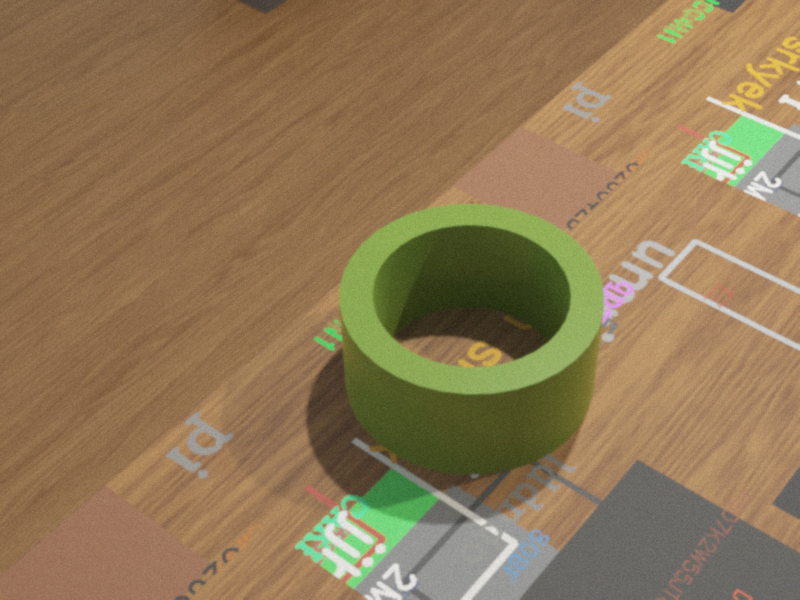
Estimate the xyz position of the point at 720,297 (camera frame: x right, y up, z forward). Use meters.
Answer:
(0.138, 0.001, 0.574)

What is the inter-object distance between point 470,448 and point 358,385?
5.0cm

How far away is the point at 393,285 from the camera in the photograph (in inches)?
21.32

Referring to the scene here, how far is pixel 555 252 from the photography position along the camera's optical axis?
20.72 inches

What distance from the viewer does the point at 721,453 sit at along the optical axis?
516 millimetres

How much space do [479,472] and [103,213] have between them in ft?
4.89

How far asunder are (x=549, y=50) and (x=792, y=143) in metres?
1.56

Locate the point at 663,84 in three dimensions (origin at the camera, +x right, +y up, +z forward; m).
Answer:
(0.134, 0.109, 0.678)

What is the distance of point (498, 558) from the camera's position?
1.592ft

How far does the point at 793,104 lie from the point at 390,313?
252 millimetres

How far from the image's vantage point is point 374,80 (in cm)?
212.2

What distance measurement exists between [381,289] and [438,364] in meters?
0.06

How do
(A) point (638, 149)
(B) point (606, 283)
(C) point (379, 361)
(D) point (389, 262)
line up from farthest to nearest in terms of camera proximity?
(A) point (638, 149) > (B) point (606, 283) > (D) point (389, 262) > (C) point (379, 361)

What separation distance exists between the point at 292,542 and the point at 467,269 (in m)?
0.14

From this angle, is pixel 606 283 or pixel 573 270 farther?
pixel 606 283

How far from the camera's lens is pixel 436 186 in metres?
1.94

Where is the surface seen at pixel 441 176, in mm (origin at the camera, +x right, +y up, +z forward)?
(61, 181, 1957)

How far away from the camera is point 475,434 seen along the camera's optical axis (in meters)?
0.49

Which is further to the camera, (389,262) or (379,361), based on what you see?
(389,262)

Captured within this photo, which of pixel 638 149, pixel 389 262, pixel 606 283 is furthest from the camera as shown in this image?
pixel 638 149

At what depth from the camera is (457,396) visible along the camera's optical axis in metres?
0.48

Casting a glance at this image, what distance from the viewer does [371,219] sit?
1896 mm

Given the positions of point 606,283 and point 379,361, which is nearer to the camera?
point 379,361
